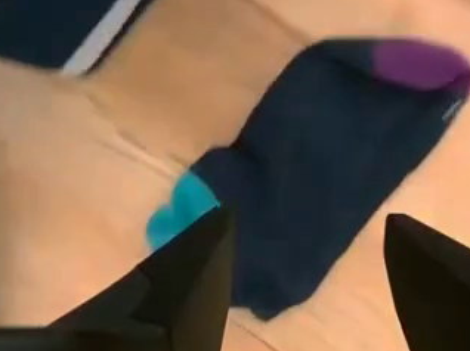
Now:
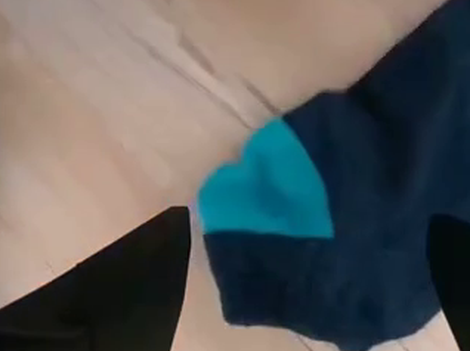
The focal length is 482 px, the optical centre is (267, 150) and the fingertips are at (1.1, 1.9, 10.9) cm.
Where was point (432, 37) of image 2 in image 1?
[274, 99]
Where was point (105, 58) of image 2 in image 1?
[74, 154]
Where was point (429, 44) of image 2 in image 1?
[275, 104]
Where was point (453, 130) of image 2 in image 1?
[298, 156]
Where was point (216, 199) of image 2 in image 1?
[157, 229]
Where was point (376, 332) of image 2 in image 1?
[280, 302]
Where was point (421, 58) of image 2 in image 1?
[272, 113]
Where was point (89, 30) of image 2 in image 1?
[60, 138]
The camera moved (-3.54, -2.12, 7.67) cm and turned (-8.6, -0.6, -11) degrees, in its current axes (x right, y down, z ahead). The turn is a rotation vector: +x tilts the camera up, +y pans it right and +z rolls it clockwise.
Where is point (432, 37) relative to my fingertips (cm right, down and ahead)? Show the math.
Match in image 1: (274, 99)
Lens distortion: small
Without the rotation = (274, 99) rotated by (8.6, 0.6, 11) degrees = (296, 27)
Parallax in x = 296 − 432 = -136 px
Pixels from centre = 296 − 267 = 29 px
Depth = (focal length × move right − pixels from centre × move ahead) ÷ parallax = (482 × (-3.54) − 29 × 7.67) ÷ (-136) = (-1706.28 − 222.43) ÷ (-136) = -1928.71 ÷ (-136) = 14.2 cm
Right of the camera = (x − centre x) × depth ÷ focal length = (432 − 267) × 14.2 ÷ 482 = 4.9 cm
Down from the camera = (y − centre y) × depth ÷ focal length = (37 − 150) × 14.2 ÷ 482 = -3.3 cm
Offset = (right, down, depth) − fingertips = (4.9, -3.3, 14.2) − (1.1, 1.9, 10.9) = (3.8, -5.2, 3.3) cm
If I closed now, would that point be between the fingertips? no
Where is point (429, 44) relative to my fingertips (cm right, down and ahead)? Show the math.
Match in image 1: (275, 104)
Lens distortion: small
Without the rotation = (275, 104) rotated by (8.6, 0.6, 11) degrees = (296, 33)
Parallax in x = 296 − 429 = -133 px
Pixels from centre = 296 − 267 = 29 px
Depth = (focal length × move right − pixels from centre × move ahead) ÷ parallax = (482 × (-3.54) − 29 × 7.67) ÷ (-133) = (-1706.28 − 222.43) ÷ (-133) = -1928.71 ÷ (-133) = 14.5 cm
Right of the camera = (x − centre x) × depth ÷ focal length = (429 − 267) × 14.5 ÷ 482 = 4.9 cm
Down from the camera = (y − centre y) × depth ÷ focal length = (44 − 150) × 14.5 ÷ 482 = -3.2 cm
Offset = (right, down, depth) − fingertips = (4.9, -3.2, 14.5) − (1.1, 1.9, 10.9) = (3.8, -5.1, 3.6) cm
If I closed now, would that point be between the fingertips? no
